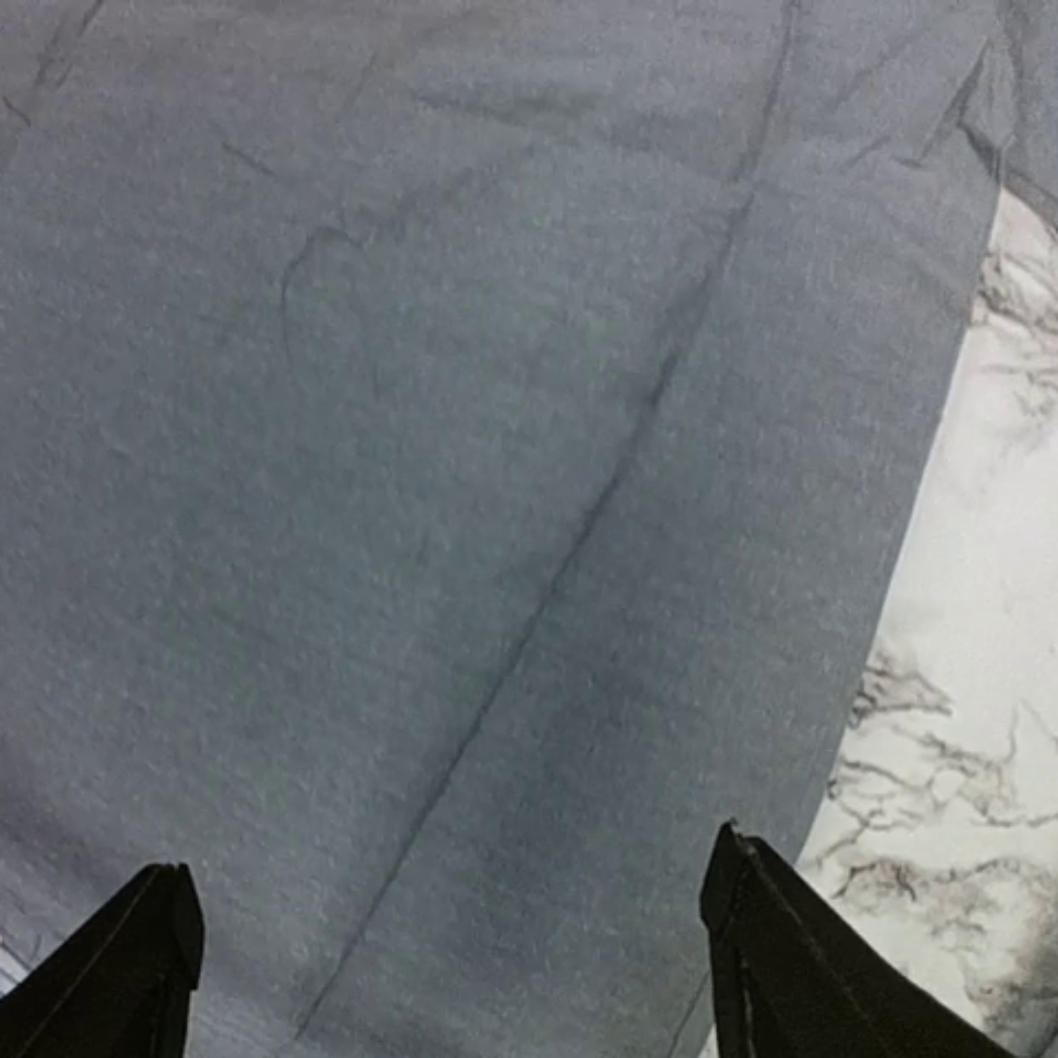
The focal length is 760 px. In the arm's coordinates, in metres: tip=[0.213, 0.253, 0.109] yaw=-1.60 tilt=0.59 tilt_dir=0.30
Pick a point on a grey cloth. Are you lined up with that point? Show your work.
Grey cloth: at (349, 463)
Spot straight below the gripper: (512, 760)
Error right in the image ≈ -0.043 m
Error up in the image ≈ 0.079 m
Image right, in the arm's axes = (cos(yaw), sin(yaw)) = (cos(-1.60), sin(-1.60)) = (-0.029, -1.000)
Image up, in the arm's axes = (-sin(yaw), cos(yaw)) = (1.000, -0.029)
Move = error right · image right + error up · image up = -0.043 · (-0.029, -1.000) + 0.079 · (1.000, -0.029) = (0.080, 0.041) m
Goal = tip + move = (0.213, 0.253) + (0.080, 0.041) = (0.293, 0.294) m
Distance to move = √(0.080² + 0.041²) = 0.090 m
Lined up (within 0.02 m)? 0.090 ≥ 0.02, so no
